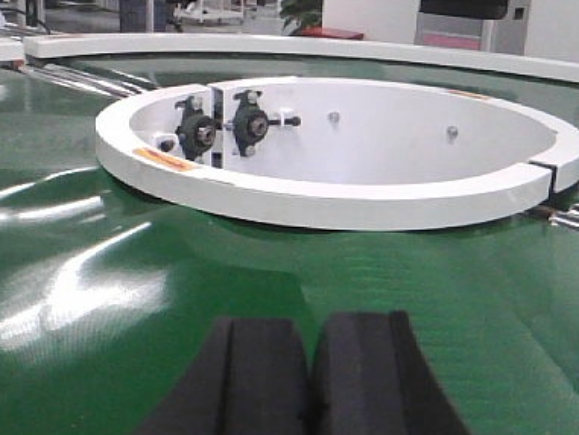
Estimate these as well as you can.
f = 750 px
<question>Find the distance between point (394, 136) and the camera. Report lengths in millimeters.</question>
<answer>Depth: 1186 millimeters.</answer>
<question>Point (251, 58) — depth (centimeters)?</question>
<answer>It's roughly 161.1 centimeters from the lens.</answer>
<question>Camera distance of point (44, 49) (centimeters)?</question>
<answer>Somewhere near 140.9 centimeters.</answer>
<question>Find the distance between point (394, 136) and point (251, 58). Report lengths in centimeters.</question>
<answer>Around 53.9 centimeters, point to point.</answer>
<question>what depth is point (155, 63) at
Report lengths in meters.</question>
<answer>It's 1.474 meters away.</answer>
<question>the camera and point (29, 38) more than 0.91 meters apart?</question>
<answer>Yes</answer>
